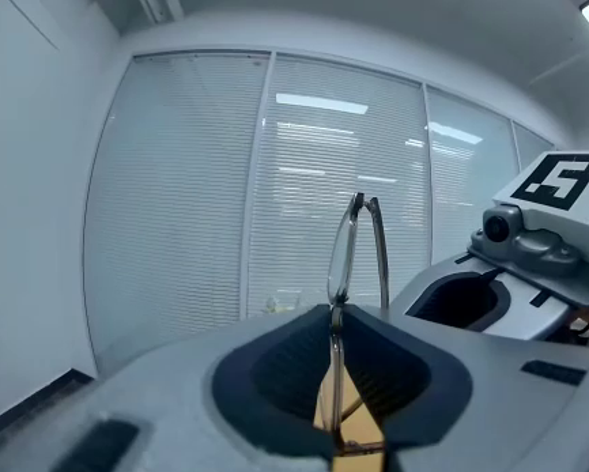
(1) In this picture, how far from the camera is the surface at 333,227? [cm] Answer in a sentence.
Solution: The range from the camera to the surface at 333,227 is 107.2 centimetres.
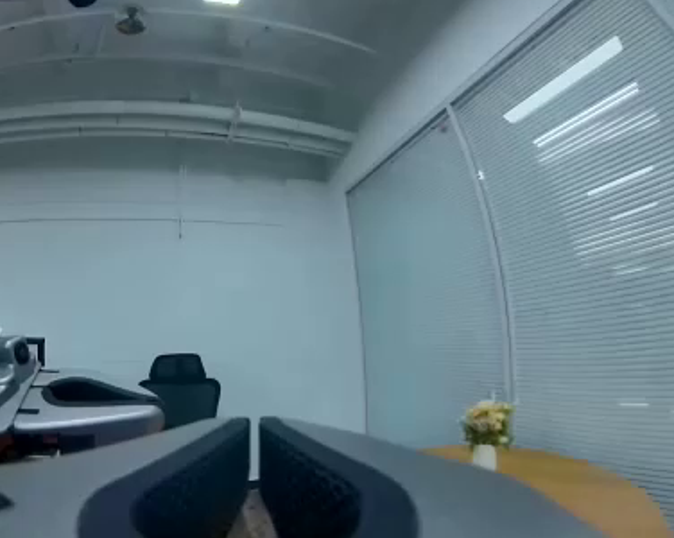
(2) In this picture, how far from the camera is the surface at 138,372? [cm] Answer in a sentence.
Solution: The range from the camera to the surface at 138,372 is 140.5 centimetres.
